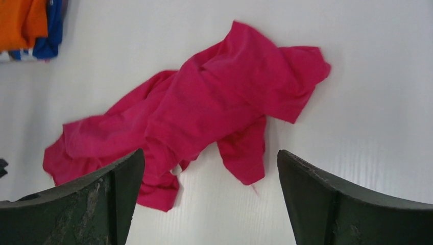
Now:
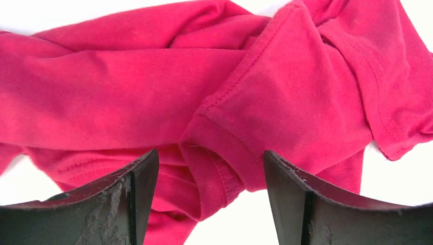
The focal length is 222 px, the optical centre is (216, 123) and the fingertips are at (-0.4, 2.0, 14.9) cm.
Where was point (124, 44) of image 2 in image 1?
[129, 105]
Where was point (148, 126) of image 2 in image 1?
[135, 136]
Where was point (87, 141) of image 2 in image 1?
[113, 148]
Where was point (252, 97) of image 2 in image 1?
[162, 110]
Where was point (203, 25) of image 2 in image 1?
[157, 84]
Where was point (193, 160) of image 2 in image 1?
[152, 148]
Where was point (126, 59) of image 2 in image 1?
[129, 111]
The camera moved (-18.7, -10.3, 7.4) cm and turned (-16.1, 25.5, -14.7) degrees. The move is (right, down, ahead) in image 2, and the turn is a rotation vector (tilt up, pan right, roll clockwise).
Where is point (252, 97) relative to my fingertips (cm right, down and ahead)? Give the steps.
Match in image 1: (162, 110)
Lens distortion: small
Corrected for the turn = (162, 110) rotated by (16.1, -25.5, 14.7) degrees = (43, -2)
Disparity in x = 43 - 252 = -209 px
Pixels from centre = 43 - 216 = -173 px
Depth = (focal length * move right - pixels from centre * move ahead) / disparity = (222 * (-18.7) - (-173) * 7.4) / (-209) = (-4151.4 - (-1280.2)) / (-209) = -2871.2 / (-209) = 13.7 cm
Right of the camera = (x - centre x) * depth / focal length = (252 - 216) * 13.7 / 222 = 2.2 cm
Down from the camera = (y - centre y) * depth / focal length = (97 - 123) * 13.7 / 222 = -1.6 cm
From the fingertips = (right, down, depth) - fingertips = (2.2, -1.6, 13.7) - (-0.4, 2.0, 14.9) = (2.6, -3.6, -1.2) cm
Between the fingers? no
